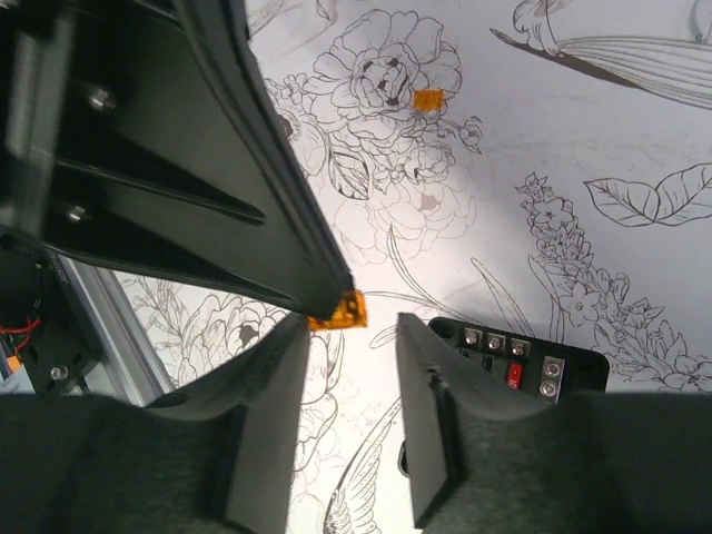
[request] Horizontally speaking, is the white flower-printed table cover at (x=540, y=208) right of the tool tip? Answer yes or no.
[reply] yes
[request] Measured only along the gripper's pointing direction, how far away from the fingertips is the white flower-printed table cover? Tell me briefly.
[reply] About 10.9 cm, forward only.
